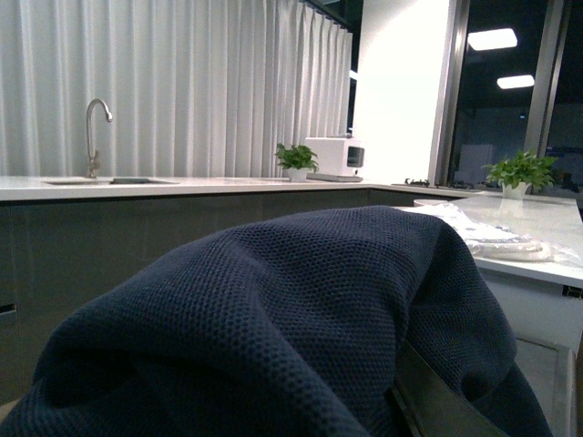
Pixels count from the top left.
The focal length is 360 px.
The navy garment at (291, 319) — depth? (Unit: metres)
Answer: Somewhere near 0.067 metres.
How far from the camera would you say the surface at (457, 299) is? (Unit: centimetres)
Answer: Estimated at 9.6 centimetres.
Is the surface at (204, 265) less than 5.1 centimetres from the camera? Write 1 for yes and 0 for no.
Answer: 0
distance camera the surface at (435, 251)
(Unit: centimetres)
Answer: 10.0 centimetres or so.
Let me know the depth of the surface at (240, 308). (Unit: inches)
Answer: The surface at (240, 308) sits about 2.5 inches away.
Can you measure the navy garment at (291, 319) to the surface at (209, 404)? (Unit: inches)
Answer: I'd say 0.8 inches.
